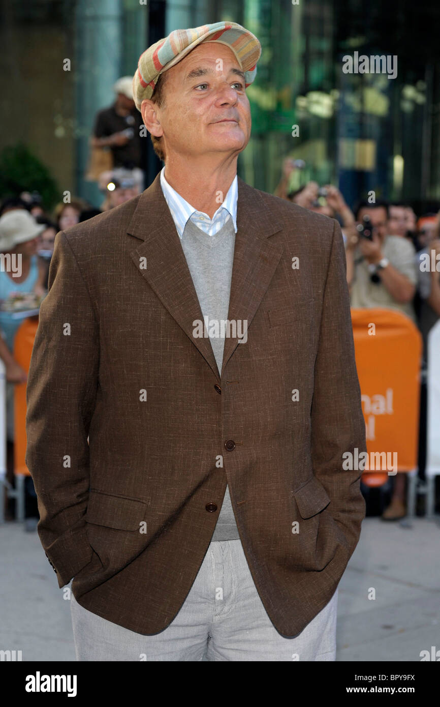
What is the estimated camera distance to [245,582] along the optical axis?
2.34m

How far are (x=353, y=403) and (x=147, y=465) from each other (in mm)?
591

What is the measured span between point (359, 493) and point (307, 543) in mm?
253

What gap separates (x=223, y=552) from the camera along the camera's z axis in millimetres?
2350

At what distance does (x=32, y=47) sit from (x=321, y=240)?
1997 centimetres

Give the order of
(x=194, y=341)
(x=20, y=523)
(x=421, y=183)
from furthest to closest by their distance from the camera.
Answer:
1. (x=421, y=183)
2. (x=20, y=523)
3. (x=194, y=341)

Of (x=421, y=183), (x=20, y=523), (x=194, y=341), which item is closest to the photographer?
(x=194, y=341)

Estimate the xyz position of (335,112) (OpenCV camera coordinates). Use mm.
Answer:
(2121, -4423, 16781)

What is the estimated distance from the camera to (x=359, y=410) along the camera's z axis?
2.50m

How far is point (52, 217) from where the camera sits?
645 inches

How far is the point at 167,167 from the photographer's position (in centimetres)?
247

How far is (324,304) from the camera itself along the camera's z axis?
8.11ft

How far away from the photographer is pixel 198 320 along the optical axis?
231cm

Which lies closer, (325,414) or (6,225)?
(325,414)

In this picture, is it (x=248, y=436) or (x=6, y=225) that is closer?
(x=248, y=436)

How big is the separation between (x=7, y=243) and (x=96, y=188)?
632cm

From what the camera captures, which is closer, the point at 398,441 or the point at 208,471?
the point at 208,471

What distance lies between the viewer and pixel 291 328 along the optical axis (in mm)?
2375

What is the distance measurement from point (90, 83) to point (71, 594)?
1300cm

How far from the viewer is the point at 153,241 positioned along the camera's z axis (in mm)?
2381

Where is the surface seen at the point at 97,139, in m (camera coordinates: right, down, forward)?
(-1.22, -2.13, 9.12)

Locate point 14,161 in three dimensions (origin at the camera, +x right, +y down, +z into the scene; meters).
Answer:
(-3.95, -3.69, 17.61)

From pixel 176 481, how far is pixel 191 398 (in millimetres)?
213
